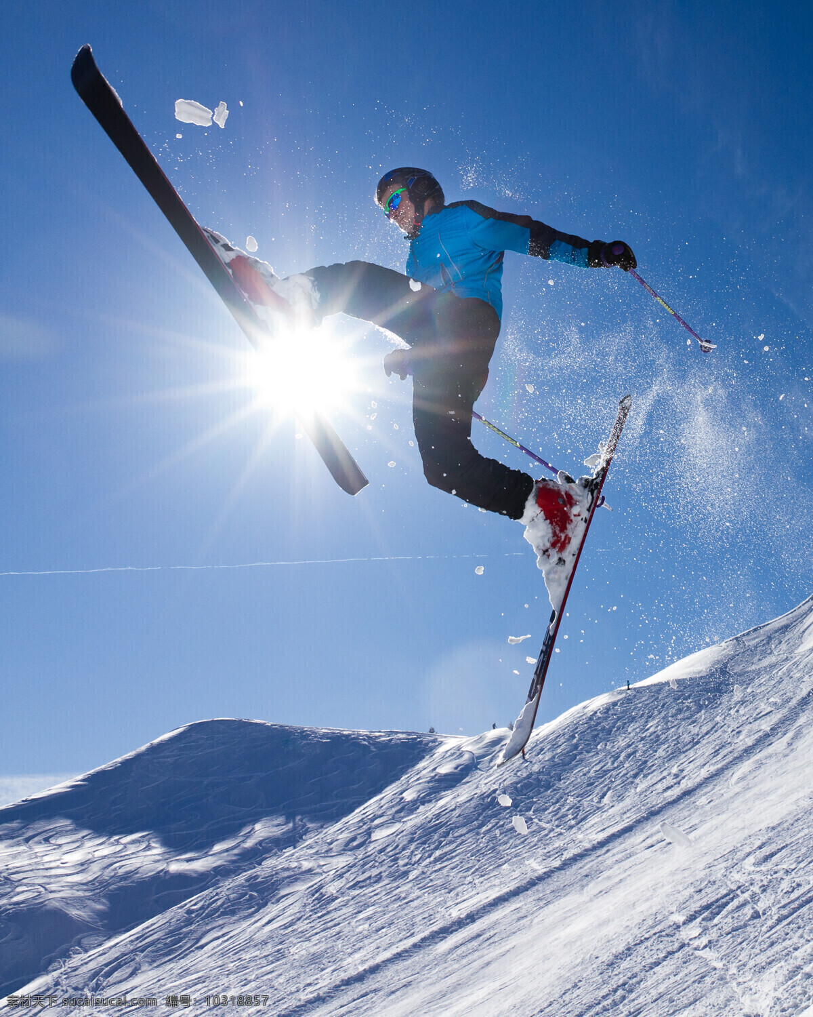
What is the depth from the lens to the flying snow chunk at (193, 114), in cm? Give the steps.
Opposite edges: (174, 108), (211, 116)
Actual size across the line of sight ≈ 20.5 cm
Apparent size = sqrt((211 - 174)^2 + (116 - 108)^2) = 38 px
Focal length ≈ 660 px
Depth = focal length * actual size / apparent size = 660 * 20.5 / 38 = 356.1 cm
